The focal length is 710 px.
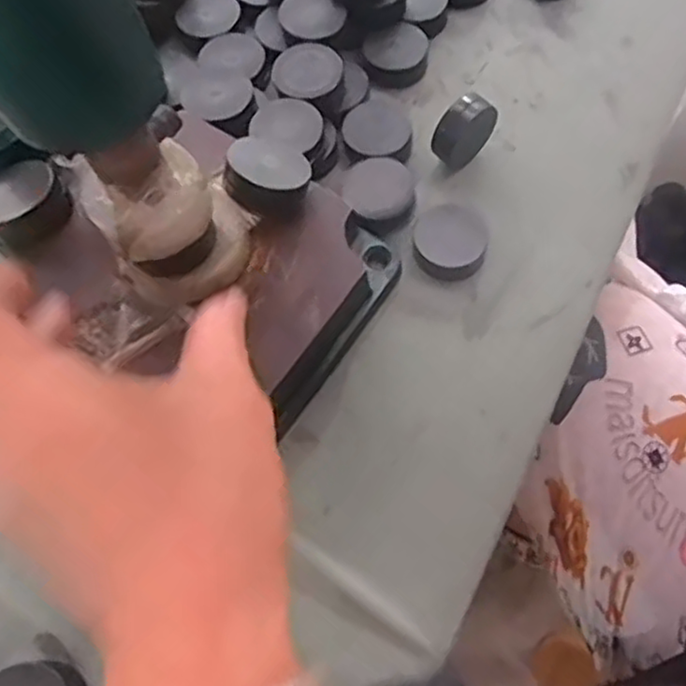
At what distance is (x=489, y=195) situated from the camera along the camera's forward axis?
0.331 metres

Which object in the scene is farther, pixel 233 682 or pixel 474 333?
pixel 474 333

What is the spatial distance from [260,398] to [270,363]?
0.178 ft

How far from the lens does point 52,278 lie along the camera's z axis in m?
0.296

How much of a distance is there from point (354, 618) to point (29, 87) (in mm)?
198

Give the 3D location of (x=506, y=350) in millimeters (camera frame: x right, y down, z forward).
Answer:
(70, 3, 296)

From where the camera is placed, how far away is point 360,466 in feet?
0.924

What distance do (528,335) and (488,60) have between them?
159 millimetres

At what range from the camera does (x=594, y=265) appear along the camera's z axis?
1.018ft

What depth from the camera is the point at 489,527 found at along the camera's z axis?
0.878ft

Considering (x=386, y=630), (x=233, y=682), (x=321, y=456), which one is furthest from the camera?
(x=321, y=456)

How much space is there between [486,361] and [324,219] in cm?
9.0

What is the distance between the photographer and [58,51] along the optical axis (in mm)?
182

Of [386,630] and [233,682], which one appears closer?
[233,682]

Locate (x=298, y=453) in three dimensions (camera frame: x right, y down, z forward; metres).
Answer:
(-0.017, 0.044, 0.285)

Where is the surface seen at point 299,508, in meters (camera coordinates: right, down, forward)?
(-0.016, 0.063, 0.274)

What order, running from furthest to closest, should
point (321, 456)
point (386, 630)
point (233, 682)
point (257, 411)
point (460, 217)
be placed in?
1. point (460, 217)
2. point (321, 456)
3. point (386, 630)
4. point (257, 411)
5. point (233, 682)

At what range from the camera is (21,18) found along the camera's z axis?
17.2 cm

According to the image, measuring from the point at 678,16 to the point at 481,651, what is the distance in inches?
30.57

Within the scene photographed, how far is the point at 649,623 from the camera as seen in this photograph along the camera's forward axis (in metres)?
0.349

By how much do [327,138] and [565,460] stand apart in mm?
203

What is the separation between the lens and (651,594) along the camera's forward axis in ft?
1.134

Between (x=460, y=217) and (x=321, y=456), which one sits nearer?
(x=321, y=456)
